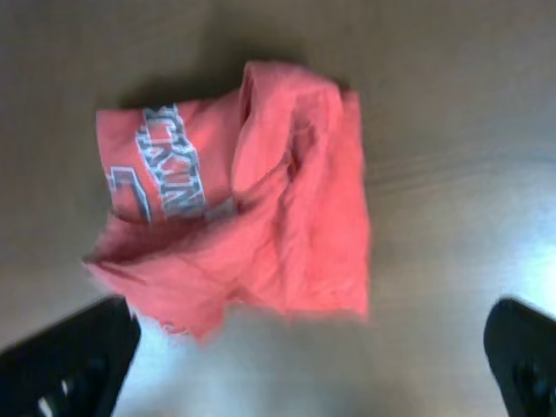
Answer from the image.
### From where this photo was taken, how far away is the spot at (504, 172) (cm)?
About 27.6 centimeters.

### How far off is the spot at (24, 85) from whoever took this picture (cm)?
About 38.6 centimeters.

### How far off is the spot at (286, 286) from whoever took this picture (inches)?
About 11.7 inches.

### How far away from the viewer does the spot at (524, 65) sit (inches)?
About 9.9 inches.

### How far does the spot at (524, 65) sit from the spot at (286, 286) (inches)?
About 9.4 inches.

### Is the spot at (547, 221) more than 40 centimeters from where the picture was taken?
No.

